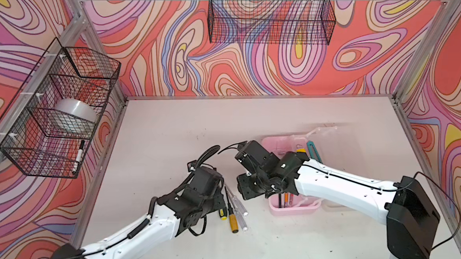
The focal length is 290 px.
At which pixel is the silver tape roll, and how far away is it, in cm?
(75, 111), 74.5 cm
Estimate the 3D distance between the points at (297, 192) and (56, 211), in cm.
72.1
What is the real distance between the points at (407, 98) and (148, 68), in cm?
109.1
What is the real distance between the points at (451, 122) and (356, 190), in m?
0.667
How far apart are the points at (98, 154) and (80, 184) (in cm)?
14.6
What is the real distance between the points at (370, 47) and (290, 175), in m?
0.775
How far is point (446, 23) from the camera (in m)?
0.989
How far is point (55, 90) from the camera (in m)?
0.798
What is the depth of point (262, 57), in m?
1.138
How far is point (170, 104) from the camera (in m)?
1.274
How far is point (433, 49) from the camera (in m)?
1.061
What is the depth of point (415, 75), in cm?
117.2
